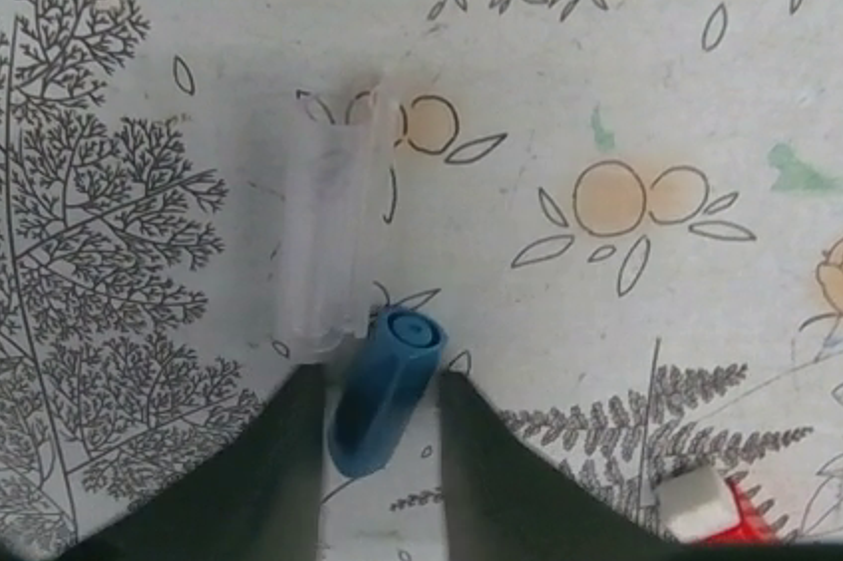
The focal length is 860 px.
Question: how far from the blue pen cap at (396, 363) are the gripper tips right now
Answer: 1.0cm

